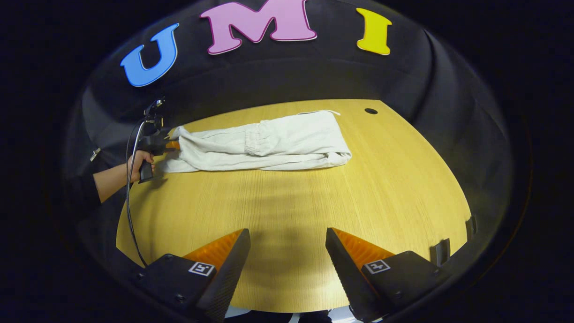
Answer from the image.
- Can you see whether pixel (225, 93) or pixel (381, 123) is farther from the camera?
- pixel (225, 93)
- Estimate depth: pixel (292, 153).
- ~35.2cm
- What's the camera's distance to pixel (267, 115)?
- ~56.8cm
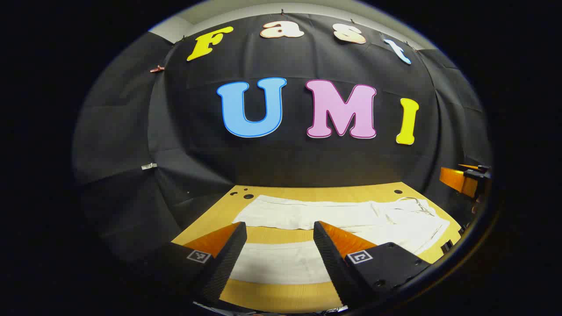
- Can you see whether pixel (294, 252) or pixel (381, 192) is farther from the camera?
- pixel (381, 192)
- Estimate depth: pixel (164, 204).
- ~57.8cm
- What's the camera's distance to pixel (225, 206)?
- ~59.6cm
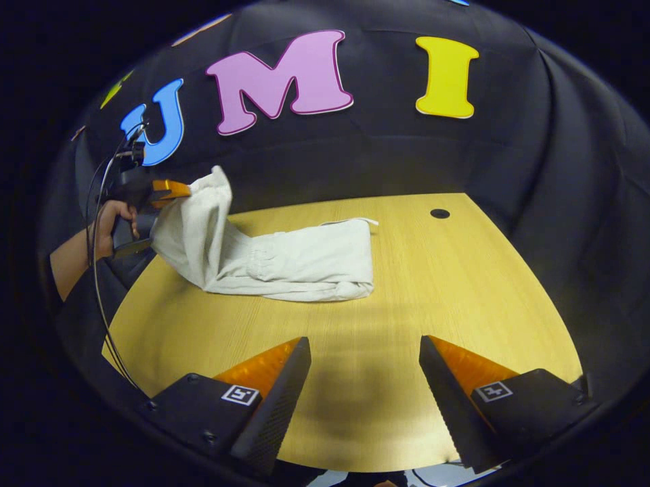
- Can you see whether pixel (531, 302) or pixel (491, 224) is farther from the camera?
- pixel (491, 224)
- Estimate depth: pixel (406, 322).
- ~31.0cm
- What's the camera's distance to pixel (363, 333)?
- ~31.2cm
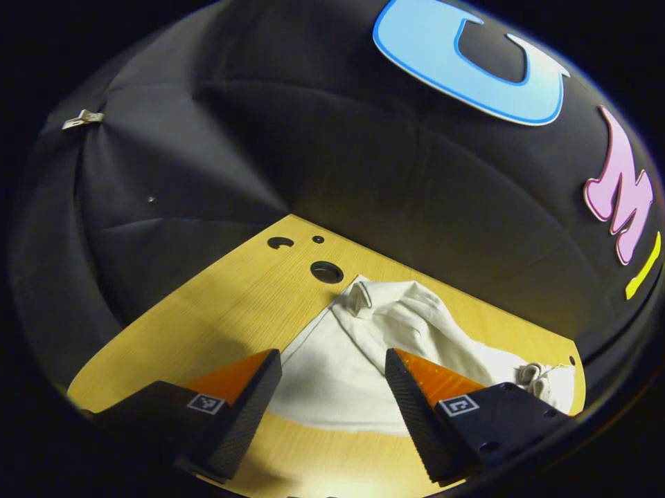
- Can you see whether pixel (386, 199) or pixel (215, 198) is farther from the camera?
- pixel (215, 198)
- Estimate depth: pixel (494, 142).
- ~19.6cm
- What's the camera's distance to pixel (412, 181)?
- ~29.3cm
